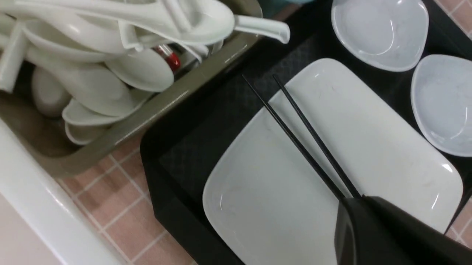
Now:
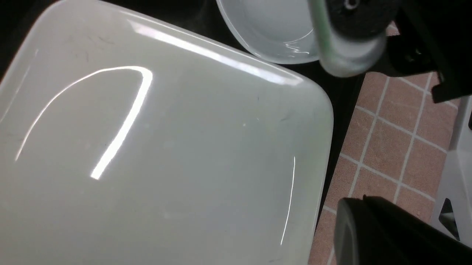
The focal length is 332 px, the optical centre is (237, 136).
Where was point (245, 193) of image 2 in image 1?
hidden
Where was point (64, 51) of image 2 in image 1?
[311, 88]
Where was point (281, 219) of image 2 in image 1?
hidden
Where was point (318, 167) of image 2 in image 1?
[444, 229]
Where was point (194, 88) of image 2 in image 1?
[379, 142]
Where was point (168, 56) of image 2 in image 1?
[369, 115]
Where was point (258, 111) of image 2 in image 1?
[414, 174]
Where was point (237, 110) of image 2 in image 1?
[401, 168]
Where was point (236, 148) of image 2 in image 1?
[393, 193]
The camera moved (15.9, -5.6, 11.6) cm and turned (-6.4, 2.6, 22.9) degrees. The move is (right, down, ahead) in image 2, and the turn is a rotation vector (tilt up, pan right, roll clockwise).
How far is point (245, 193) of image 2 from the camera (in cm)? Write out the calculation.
Match in image 1: hidden, so can't triangulate
Depth by eye ≈ 25.5 cm
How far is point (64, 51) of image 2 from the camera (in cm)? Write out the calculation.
Match in image 1: (311, 88)
Lens distortion: small
Without the rotation = (311, 88) rotated by (6.4, -2.6, -22.9) degrees = (265, 28)
Shift in x = 265 - 64 = 201 px
Pixels from centre = 265 - 237 = 28 px
Depth = (focal length * move right - pixels from centre * move ahead) / shift = (332 * 15.9 - 28 * 11.6) / 201 = (5278.8 - 324.8) / 201 = 4954 / 201 = 24.6 cm
